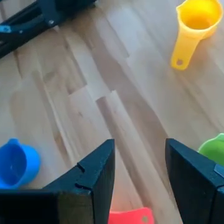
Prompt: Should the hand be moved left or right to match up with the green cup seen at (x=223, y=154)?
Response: Right!

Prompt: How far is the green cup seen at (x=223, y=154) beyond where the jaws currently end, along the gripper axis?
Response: It's 161 millimeters.

